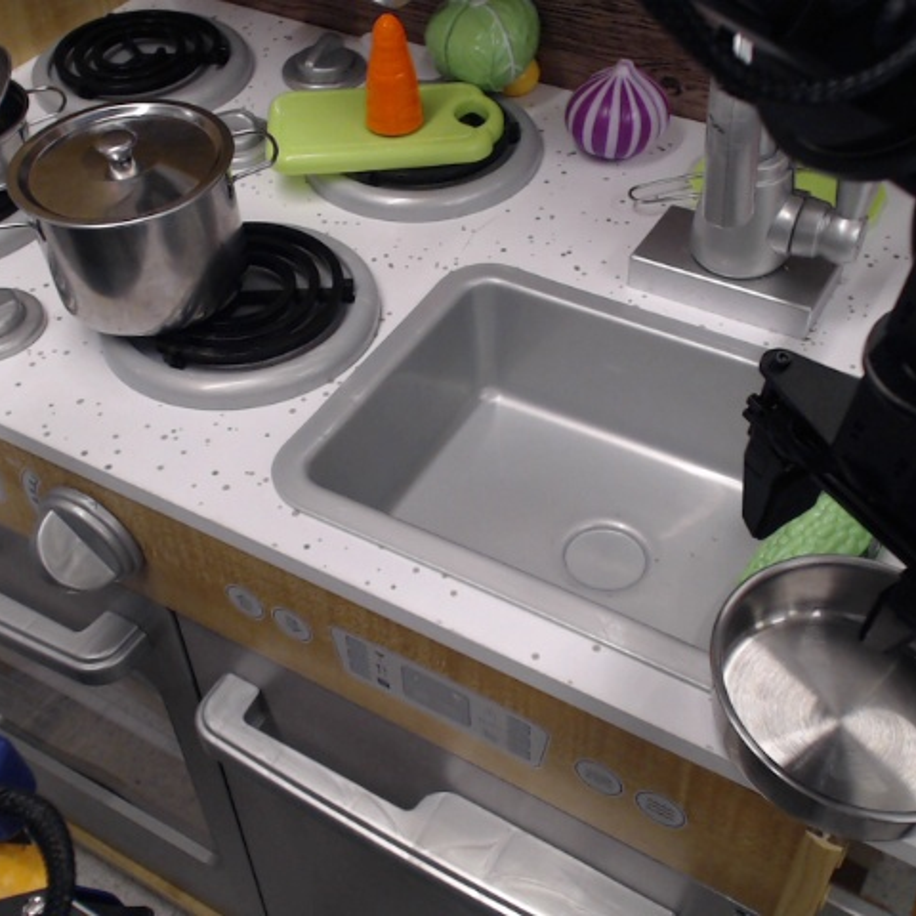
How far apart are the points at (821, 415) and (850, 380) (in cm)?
1.8
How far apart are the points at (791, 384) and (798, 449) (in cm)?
2.2
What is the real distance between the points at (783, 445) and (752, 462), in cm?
1.3
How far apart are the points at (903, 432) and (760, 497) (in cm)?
7.4
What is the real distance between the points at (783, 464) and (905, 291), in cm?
8.7
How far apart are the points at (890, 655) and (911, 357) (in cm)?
11.0
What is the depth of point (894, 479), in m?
0.328
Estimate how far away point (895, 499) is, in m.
0.331
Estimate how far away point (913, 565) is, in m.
0.348
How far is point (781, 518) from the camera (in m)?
0.405
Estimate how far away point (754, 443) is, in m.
0.371
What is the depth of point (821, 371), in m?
0.362
